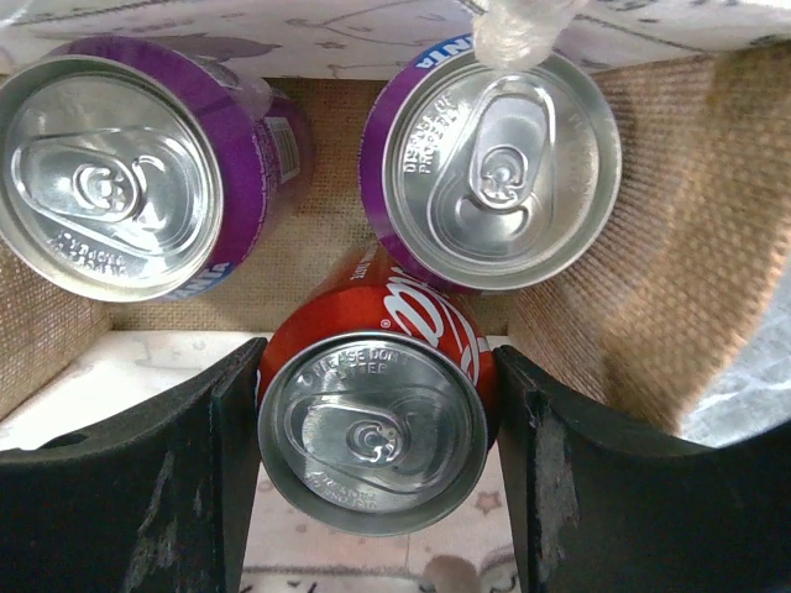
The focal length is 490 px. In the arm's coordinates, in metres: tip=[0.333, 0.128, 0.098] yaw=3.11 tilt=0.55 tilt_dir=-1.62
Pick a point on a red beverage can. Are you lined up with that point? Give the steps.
Red beverage can: at (377, 394)
Where the gripper would land: (394, 347)
Offset right in the image ~ -0.003 m
Offset up in the image ~ 0.005 m (as if seen from straight overhead; perspective puts the point's pixel below the landing spot)
Image right, in the arm's axes = (cos(yaw), sin(yaw)) = (cos(3.11), sin(3.11)) = (-1.000, 0.032)
Image up, in the arm's axes = (-sin(yaw), cos(yaw)) = (-0.032, -1.000)
Move = offset right * image right + offset up * image up = -0.003 * (-1.000, 0.032) + 0.005 * (-0.032, -1.000) = (0.003, -0.005) m
Goal = tip + move = (0.333, 0.128) + (0.003, -0.005) = (0.336, 0.123) m
Distance to move = sqrt(0.003**2 + (-0.005)**2) = 0.006 m
Lined up (within 0.02 m)? 0.006 < 0.02, so yes
